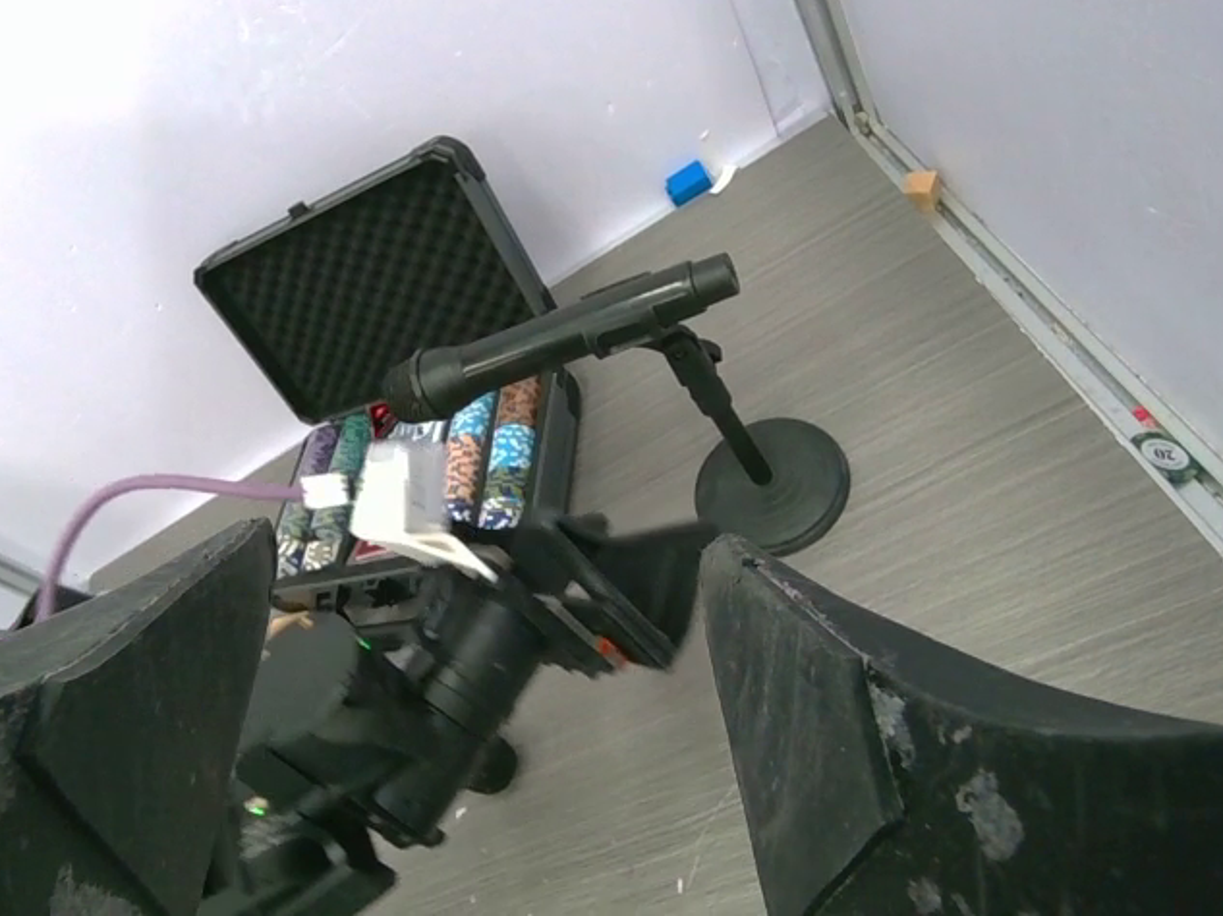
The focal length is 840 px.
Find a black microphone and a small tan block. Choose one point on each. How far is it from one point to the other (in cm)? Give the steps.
Black microphone: at (628, 312), depth ≈ 47.5 cm
Small tan block: at (924, 180), depth ≈ 72.4 cm
Difference in the image plane ≈ 33.7 cm
Depth difference = 72.4 - 47.5 = 24.9 cm
Straight-line distance = sqrt(difference in the image plane^2 + depth difference^2) = sqrt(33.7^2 + 24.9^2) = 41.9 cm
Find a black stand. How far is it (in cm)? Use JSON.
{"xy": [775, 480], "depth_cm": 61.1}
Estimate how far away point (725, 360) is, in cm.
72.1
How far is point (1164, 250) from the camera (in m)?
0.45
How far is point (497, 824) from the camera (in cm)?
61.5
